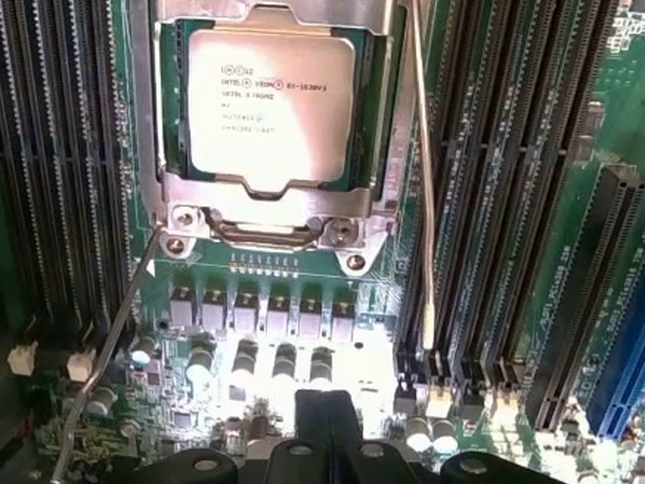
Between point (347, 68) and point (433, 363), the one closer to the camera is point (347, 68).
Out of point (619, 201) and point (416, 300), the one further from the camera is point (416, 300).
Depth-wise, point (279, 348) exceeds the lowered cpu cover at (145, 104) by 3.8cm.
